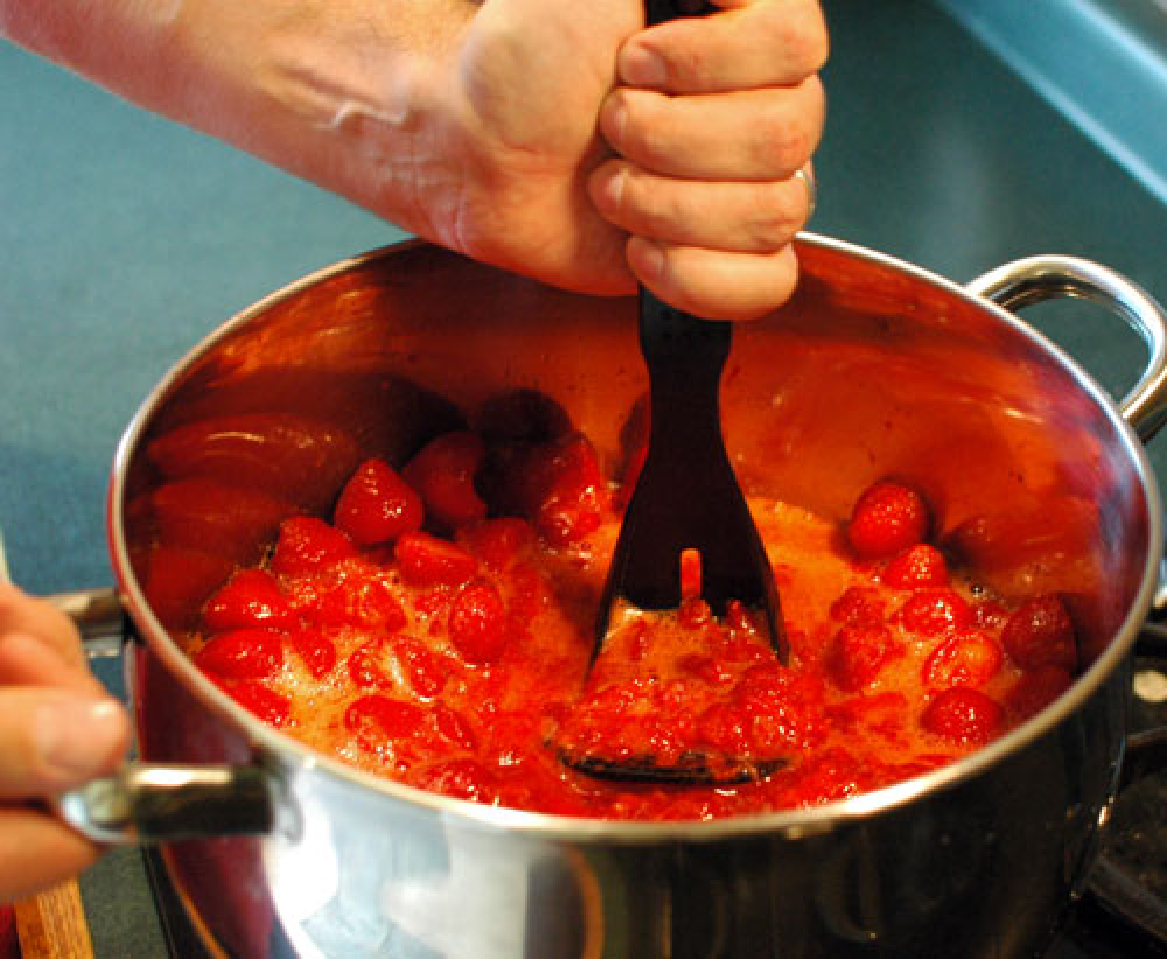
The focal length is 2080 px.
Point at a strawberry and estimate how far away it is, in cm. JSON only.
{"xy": [554, 486], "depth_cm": 59.5}
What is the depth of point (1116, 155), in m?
0.70
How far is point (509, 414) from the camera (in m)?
0.60
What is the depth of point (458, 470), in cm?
58.6
